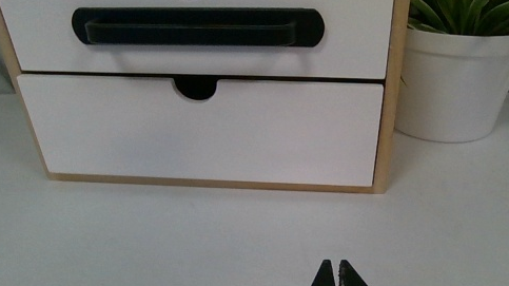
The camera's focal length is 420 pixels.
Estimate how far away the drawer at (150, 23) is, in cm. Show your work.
Physical size ≈ 31.9 cm
Opposite edges: (6, 22), (390, 27)
Apparent size = √((390 − 6)² + (27 − 22)²) = 384 px
Distance = focal length × physical size / apparent size = 420 × 31.9 / 384 = 34.9 cm
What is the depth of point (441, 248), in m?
0.353
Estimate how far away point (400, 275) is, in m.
0.326
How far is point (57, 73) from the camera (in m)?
0.375
